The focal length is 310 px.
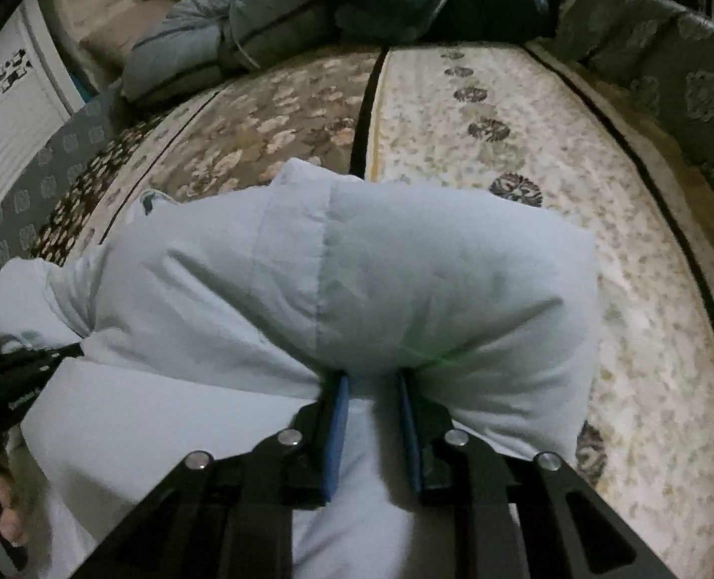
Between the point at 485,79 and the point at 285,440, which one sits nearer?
the point at 285,440

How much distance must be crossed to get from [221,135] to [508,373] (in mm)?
488

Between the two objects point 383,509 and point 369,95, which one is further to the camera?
point 369,95

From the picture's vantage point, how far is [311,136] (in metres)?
0.325

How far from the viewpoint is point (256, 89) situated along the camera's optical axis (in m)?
0.512

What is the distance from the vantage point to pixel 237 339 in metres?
0.116

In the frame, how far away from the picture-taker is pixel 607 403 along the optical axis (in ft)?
0.410

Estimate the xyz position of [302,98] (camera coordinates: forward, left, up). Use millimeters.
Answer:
(403, 87, 292)

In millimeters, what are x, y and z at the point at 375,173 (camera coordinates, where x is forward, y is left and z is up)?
(266, -15, 105)

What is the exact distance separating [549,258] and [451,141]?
9.06 inches

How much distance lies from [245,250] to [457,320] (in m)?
0.084

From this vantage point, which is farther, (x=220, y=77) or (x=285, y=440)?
(x=220, y=77)

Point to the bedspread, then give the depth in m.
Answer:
(523,137), 0.262 m

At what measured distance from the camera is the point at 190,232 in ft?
0.407

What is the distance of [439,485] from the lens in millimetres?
62

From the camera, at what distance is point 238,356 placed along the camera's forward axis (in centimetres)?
11.5

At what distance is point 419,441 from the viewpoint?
0.247ft

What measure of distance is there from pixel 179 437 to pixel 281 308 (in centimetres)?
7.0
